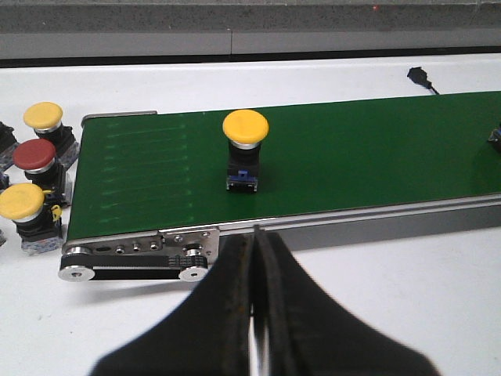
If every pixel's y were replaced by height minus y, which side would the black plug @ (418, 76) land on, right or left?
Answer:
right
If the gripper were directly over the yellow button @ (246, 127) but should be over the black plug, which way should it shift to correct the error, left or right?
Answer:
right
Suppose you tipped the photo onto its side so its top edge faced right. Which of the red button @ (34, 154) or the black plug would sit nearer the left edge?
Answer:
the red button
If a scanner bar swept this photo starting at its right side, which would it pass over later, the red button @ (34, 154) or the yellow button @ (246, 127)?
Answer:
the red button
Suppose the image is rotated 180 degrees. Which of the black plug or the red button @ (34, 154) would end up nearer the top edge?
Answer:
the red button
